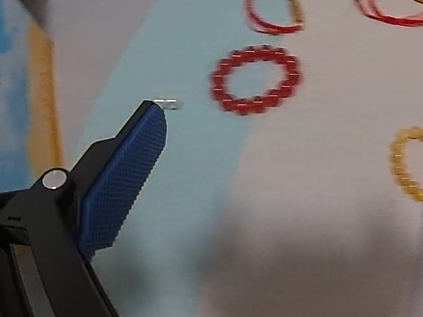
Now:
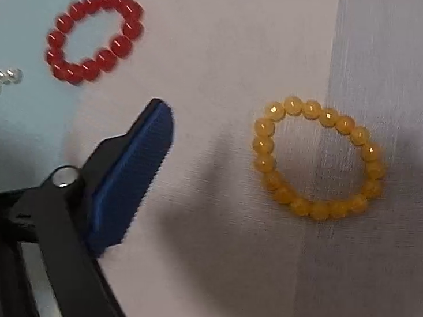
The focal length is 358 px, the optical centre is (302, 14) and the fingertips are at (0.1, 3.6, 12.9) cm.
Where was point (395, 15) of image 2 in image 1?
out of view
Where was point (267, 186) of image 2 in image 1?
[400, 183]
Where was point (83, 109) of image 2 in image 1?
[254, 135]
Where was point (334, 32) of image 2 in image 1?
out of view
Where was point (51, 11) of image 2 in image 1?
[210, 55]
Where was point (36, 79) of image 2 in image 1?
[201, 107]
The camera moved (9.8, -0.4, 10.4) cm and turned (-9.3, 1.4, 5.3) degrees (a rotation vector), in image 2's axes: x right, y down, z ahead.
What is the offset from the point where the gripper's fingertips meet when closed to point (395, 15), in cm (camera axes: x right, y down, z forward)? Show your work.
Match in image 1: out of view, so can't triangulate
Depth by eye ≈ 21.1 cm
Right of the camera = (x − centre x) × depth ÷ focal length = (395 − 302) × 21.1 ÷ 358 = 5.5 cm
Down from the camera = (y − centre y) × depth ÷ focal length = (15 − 14) × 21.1 ÷ 358 = 0.1 cm
Offset = (right, down, depth) − fingertips = (5.5, 0.1, 21.1) − (0.1, 3.6, 12.9) = (5.4, -3.5, 8.2) cm
Between the fingers? no
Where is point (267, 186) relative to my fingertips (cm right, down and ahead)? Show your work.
Match in image 1: (400, 183)
Lens distortion: too large to triangulate
Depth by eye ≈ 16.4 cm
Right of the camera ≈ -1.7 cm
Down from the camera ≈ 8.7 cm
Offset = (right, down, depth) − fingertips = (-1.7, 8.7, 16.4) − (0.1, 3.6, 12.9) = (-1.8, 5.1, 3.5) cm
Between the fingers? no
